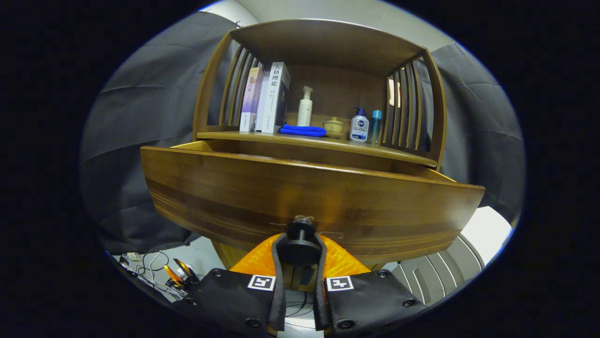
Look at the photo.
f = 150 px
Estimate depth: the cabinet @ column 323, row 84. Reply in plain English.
Looking through the camera, the cabinet @ column 323, row 84 is about 510 mm away.
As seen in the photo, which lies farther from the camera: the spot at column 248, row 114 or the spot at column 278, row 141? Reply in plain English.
Checking the spot at column 248, row 114 against the spot at column 278, row 141, the farther from the camera turns out to be the spot at column 248, row 114.
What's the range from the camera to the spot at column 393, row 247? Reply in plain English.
The spot at column 393, row 247 lies at roughly 141 mm from the camera.
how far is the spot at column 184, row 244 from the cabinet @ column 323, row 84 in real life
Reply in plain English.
Taking depth into account, the cabinet @ column 323, row 84 and the spot at column 184, row 244 are 1307 mm apart.
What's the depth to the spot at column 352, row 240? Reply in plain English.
Along the camera's viewing axis, the spot at column 352, row 240 is 141 mm out.
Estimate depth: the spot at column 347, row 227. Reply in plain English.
From the lens, the spot at column 347, row 227 is about 137 mm away.
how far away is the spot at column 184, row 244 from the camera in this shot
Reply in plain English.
The spot at column 184, row 244 lies at roughly 689 mm from the camera.
